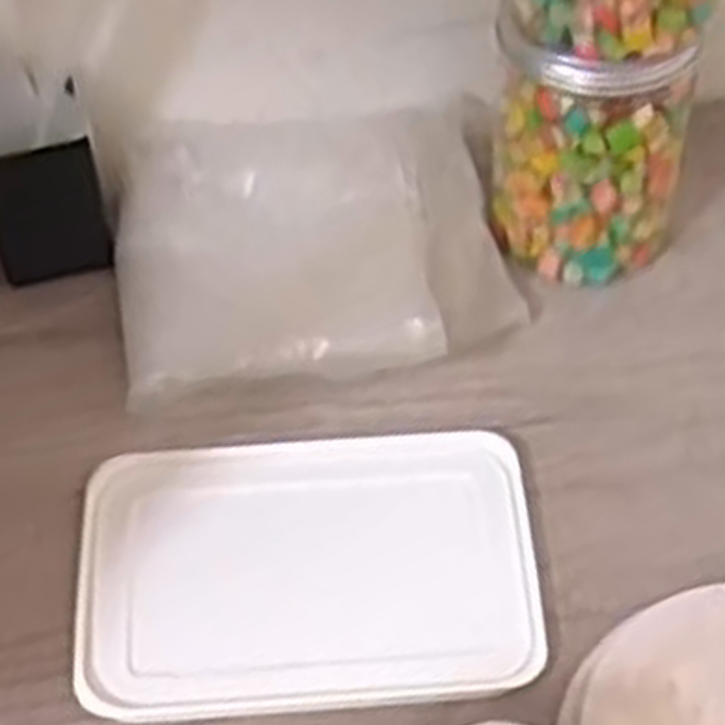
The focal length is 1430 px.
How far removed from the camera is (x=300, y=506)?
2.023 ft

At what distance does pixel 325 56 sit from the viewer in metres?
0.720

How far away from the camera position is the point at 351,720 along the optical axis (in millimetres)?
550

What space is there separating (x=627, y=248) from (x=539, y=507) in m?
0.148

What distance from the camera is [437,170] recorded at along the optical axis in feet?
2.289

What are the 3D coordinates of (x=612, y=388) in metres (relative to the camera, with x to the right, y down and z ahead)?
(0.115, 0.012, 0.656)

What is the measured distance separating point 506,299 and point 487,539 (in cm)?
13.4

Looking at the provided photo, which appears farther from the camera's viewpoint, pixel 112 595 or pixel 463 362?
pixel 463 362

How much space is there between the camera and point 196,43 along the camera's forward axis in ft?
2.329

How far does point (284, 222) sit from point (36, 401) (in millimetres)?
143

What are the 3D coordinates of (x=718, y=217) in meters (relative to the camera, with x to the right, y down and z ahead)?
(0.181, -0.073, 0.730)

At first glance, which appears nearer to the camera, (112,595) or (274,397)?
(112,595)

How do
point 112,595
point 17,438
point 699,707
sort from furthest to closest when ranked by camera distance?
point 17,438 > point 112,595 > point 699,707

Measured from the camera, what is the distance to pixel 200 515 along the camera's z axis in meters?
0.611

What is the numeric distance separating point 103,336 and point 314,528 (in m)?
0.156

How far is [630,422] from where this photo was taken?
2.115ft

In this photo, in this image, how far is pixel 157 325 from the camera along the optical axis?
66.4cm

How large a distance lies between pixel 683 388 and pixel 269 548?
207 millimetres

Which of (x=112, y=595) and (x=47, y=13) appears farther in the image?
(x=47, y=13)

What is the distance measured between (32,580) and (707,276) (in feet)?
1.163

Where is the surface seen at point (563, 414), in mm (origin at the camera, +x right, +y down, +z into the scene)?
(91, 24, 646)

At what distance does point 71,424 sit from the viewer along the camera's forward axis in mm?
651

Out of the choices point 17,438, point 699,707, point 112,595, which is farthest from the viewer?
point 17,438
